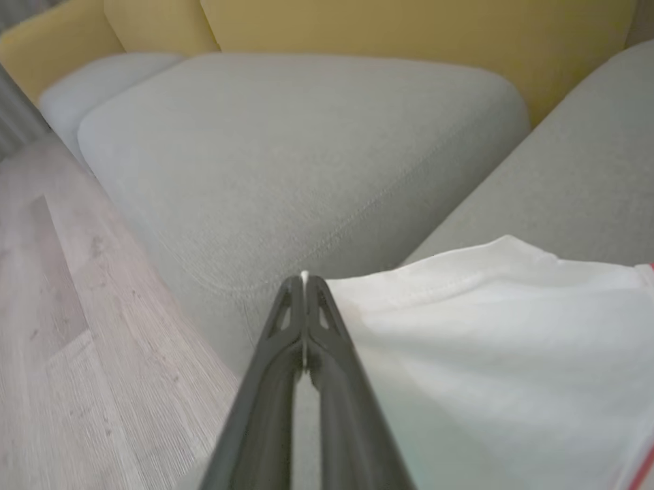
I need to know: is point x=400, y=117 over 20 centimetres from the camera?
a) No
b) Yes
b)
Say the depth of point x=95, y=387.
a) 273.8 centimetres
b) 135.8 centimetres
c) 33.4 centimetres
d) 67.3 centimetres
d)
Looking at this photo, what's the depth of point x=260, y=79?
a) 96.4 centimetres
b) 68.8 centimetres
b)
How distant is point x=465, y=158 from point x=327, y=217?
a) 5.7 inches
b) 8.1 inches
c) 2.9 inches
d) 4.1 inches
b)
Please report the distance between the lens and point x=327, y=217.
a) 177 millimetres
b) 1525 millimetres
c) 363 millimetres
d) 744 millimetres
c)
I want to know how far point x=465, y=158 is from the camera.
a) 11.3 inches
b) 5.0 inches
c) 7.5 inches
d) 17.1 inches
d)
